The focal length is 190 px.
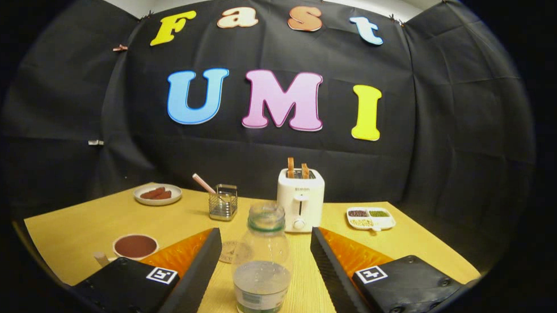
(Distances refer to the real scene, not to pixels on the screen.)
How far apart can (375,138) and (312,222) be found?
55.1cm

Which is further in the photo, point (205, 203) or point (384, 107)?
point (384, 107)

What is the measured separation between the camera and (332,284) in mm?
75

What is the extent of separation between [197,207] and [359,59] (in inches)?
39.91

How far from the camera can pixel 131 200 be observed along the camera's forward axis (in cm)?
50.6

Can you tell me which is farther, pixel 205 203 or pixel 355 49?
pixel 355 49

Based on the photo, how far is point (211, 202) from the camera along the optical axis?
0.49 metres

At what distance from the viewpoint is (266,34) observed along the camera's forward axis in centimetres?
73.6

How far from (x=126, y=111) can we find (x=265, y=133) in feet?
2.76

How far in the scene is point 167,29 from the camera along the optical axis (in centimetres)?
73.9

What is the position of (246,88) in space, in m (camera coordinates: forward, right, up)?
(0.754, -0.137, 0.343)

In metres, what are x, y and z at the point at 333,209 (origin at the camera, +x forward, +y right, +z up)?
(0.629, 0.199, -0.219)

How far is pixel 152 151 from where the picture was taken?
0.79m

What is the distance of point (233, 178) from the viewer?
78.0 centimetres

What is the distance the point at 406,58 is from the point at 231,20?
3.346 ft

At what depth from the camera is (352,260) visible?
0.08 metres
